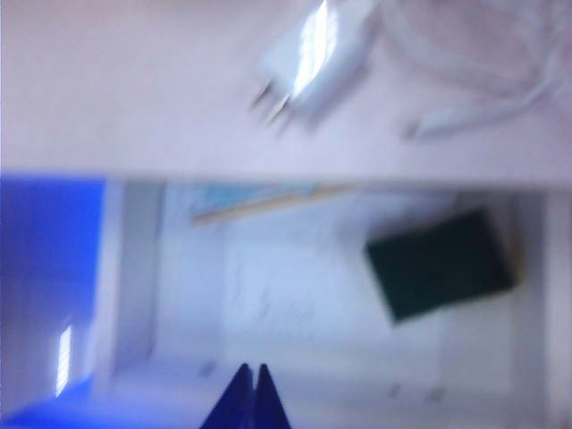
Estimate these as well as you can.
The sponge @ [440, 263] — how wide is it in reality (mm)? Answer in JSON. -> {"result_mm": 66}
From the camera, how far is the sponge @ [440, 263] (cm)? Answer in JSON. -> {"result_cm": 33.9}
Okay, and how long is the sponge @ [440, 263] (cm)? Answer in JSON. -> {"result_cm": 10.3}
